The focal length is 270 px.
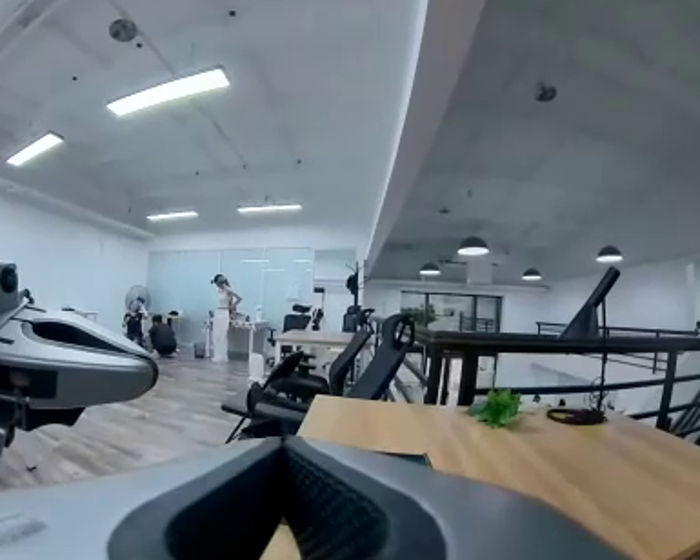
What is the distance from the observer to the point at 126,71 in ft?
6.619

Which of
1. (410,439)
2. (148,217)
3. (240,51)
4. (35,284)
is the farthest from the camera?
(148,217)

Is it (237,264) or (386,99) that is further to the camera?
(237,264)

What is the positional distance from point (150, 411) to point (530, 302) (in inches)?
278.32

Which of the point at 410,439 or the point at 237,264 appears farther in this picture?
the point at 237,264

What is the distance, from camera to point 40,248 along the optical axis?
3.021 meters

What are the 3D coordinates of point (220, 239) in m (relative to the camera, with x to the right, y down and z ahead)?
(-2.697, -0.910, 5.373)

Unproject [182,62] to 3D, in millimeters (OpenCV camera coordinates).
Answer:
(-1636, -2407, 2182)

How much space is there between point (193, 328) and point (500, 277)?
6801 mm

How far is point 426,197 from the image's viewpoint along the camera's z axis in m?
5.486

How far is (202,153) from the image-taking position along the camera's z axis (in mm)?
3945

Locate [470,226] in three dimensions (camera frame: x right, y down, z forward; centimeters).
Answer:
(268.2, -118.8, 612.2)

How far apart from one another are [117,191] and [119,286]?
6.917 ft

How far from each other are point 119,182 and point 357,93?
4875mm

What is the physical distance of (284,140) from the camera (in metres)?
3.941

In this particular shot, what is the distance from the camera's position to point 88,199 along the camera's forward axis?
3.748 meters

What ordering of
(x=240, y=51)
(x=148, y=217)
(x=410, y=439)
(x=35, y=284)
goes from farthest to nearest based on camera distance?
(x=148, y=217) > (x=35, y=284) > (x=240, y=51) > (x=410, y=439)

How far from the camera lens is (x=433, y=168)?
4.532 metres

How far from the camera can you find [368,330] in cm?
232.5

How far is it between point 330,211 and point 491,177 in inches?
121.98

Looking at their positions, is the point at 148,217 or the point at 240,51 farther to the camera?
the point at 148,217

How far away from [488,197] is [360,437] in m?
5.690

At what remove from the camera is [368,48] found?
7.930ft
